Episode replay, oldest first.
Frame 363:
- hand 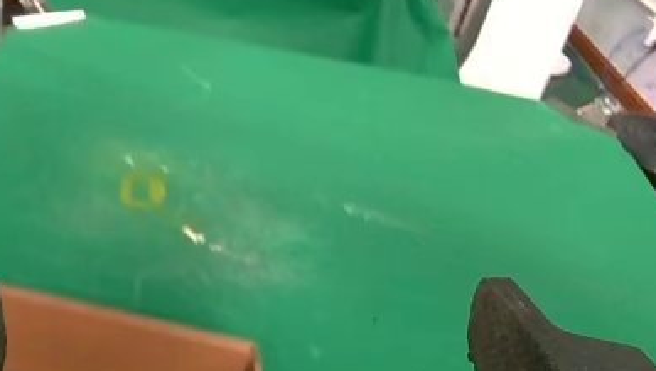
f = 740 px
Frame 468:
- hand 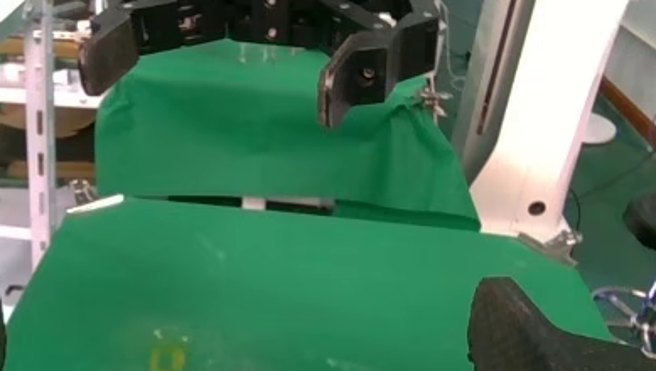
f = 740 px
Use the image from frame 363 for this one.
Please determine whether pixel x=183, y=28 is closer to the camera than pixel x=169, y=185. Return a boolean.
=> false
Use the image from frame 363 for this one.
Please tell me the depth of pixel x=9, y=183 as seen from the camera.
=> 47.7 centimetres
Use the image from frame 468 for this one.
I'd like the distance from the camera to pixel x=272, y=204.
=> 155.5 centimetres
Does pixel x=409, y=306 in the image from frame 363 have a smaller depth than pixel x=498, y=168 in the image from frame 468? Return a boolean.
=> true
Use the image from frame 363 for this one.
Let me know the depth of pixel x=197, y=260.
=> 46.9 centimetres
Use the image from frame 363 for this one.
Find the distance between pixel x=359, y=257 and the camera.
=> 52.0 centimetres
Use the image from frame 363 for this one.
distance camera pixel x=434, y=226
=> 57.7 centimetres
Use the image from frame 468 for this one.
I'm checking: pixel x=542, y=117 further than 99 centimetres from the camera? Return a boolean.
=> true
